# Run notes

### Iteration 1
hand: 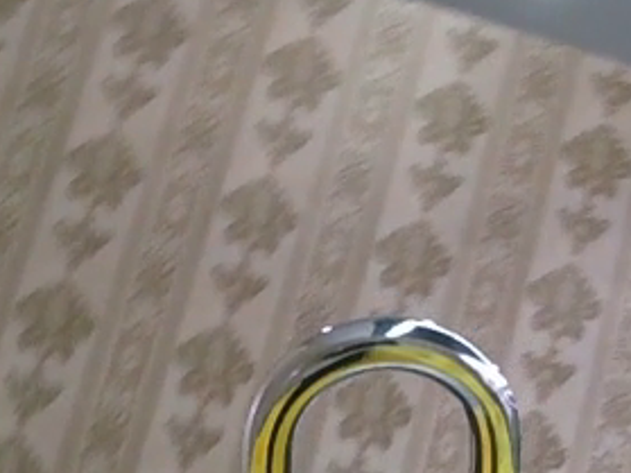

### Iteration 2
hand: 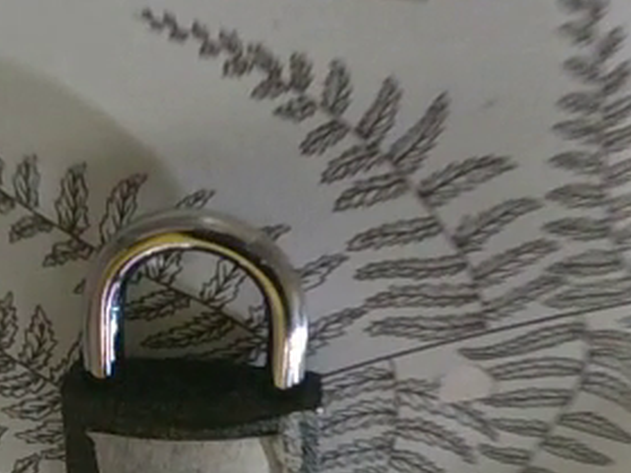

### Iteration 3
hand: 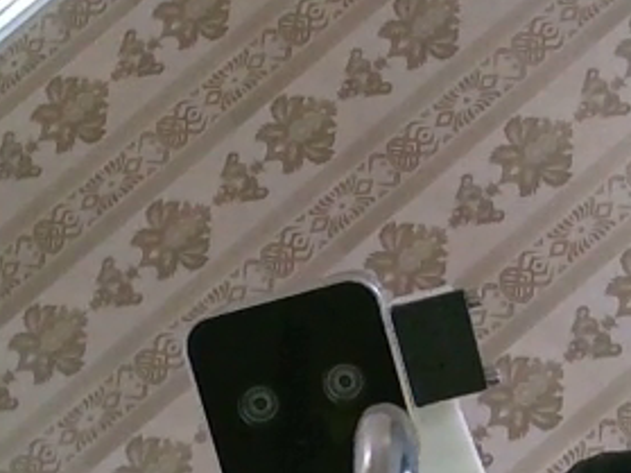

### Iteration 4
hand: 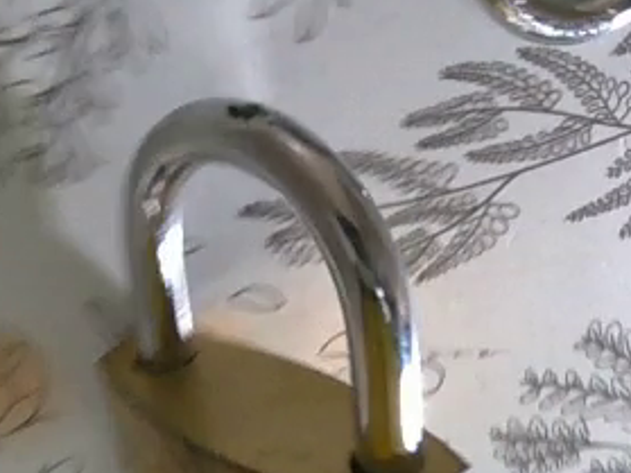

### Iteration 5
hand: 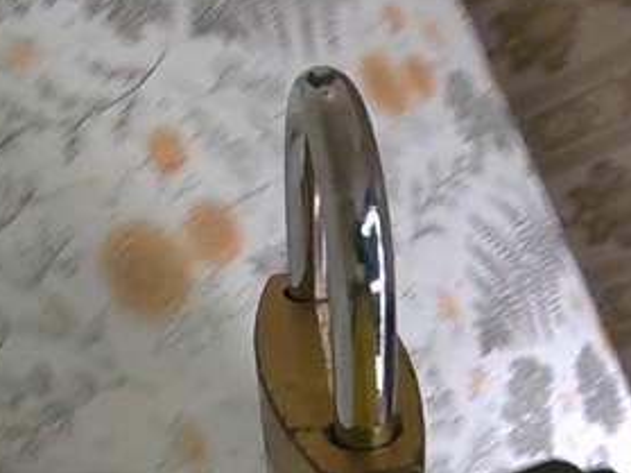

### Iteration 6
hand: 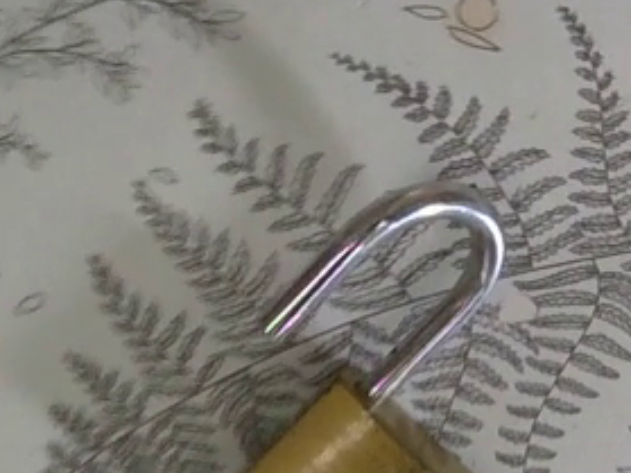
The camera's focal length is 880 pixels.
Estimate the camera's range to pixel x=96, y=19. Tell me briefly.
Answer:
Approximately 6.8 inches.
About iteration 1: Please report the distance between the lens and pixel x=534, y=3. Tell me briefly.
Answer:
Roughly 93.2 inches.
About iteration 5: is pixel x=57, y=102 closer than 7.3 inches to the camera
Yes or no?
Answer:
no
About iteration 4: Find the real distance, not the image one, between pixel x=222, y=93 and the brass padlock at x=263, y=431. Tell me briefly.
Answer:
Somewhere around 1.5 inches.
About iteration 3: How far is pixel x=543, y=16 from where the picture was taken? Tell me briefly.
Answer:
28.6 inches.
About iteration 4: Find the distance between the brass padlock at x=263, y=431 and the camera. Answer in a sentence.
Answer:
I'd estimate 3.7 inches.
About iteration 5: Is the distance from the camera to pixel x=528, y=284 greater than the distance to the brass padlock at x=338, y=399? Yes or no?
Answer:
yes
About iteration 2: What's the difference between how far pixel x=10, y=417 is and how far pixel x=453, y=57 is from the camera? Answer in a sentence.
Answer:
That's about 0.9 inches.
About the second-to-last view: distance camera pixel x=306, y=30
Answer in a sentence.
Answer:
Pixel x=306, y=30 sits about 18.4 inches away.
